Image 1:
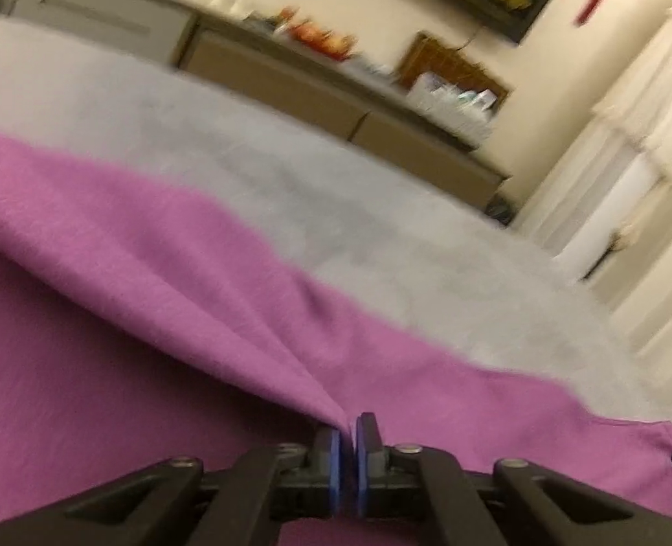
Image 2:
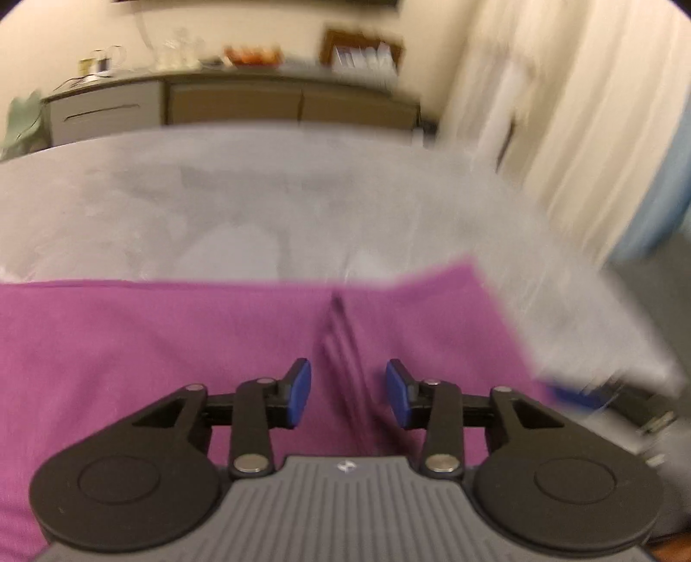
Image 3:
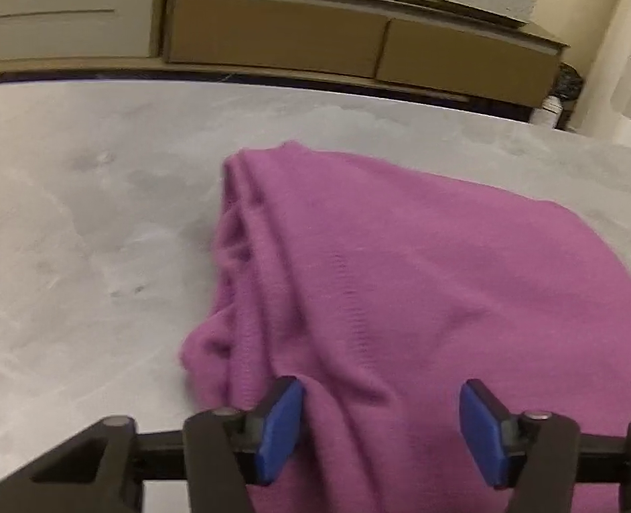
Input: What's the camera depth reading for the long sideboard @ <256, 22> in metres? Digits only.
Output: 1.2
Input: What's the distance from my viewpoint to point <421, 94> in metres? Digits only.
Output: 1.4
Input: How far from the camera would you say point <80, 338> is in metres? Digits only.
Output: 0.2
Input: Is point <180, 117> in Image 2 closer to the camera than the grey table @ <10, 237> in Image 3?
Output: No.
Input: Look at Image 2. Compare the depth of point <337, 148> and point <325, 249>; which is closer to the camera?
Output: point <325, 249>
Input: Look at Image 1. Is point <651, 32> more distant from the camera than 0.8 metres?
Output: Yes.
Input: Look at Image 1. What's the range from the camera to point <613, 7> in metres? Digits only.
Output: 1.6
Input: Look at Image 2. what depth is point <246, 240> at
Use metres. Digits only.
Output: 0.3
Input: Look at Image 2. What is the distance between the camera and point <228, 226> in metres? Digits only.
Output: 0.3
